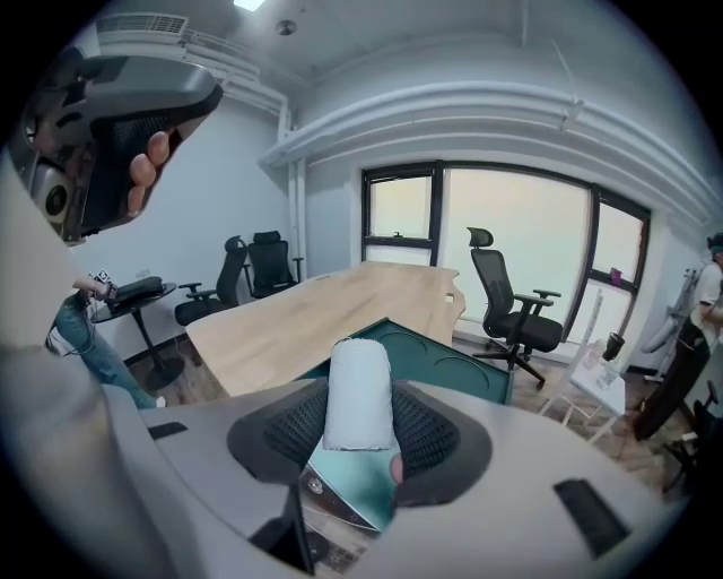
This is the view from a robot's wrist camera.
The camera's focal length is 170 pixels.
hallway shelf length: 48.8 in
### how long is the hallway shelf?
48.8 in

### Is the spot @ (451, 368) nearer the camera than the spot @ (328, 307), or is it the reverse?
the spot @ (451, 368)

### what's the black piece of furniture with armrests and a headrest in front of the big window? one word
chair

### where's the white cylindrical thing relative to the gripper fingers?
between the two fingers

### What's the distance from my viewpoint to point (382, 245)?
6.7 feet

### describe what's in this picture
A gripper with dark textured fingers holds a white cylindrical object near a wooden table and a green tray, in an office with black chairs, windows and a couple of people.

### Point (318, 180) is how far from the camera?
6.2 feet

